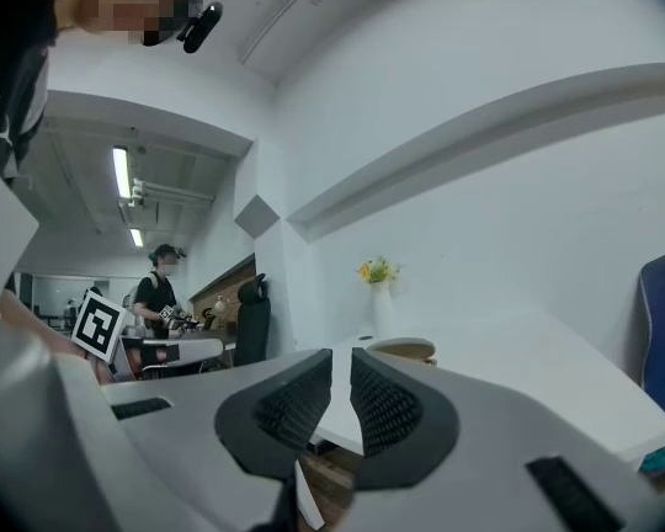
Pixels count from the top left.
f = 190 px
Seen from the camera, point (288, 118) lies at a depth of 122.3 cm.
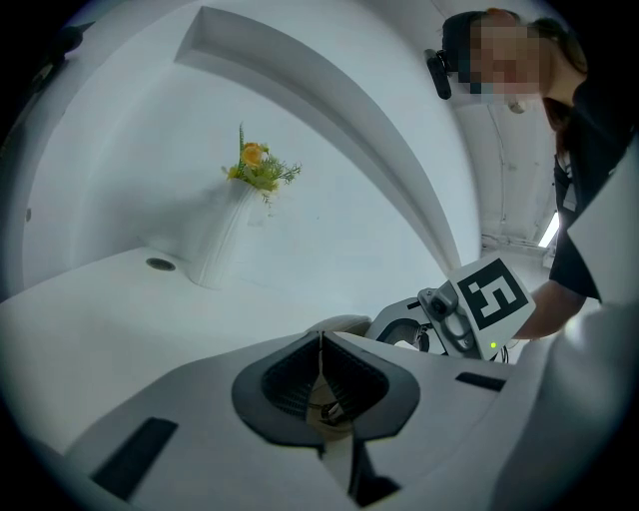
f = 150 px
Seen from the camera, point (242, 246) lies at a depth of 42.2 cm.
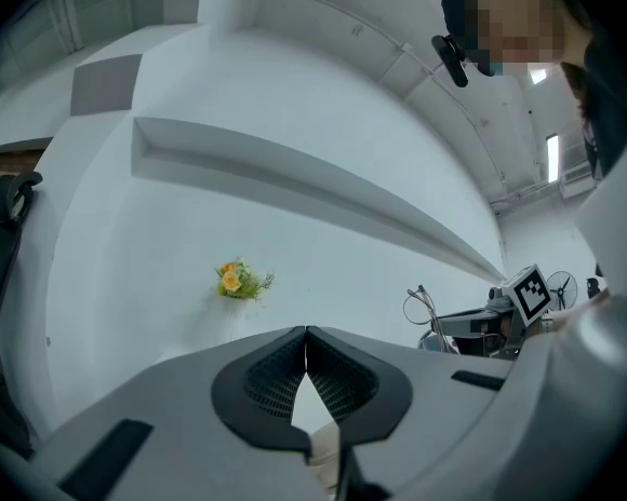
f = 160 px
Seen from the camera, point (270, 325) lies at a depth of 51.9 cm.
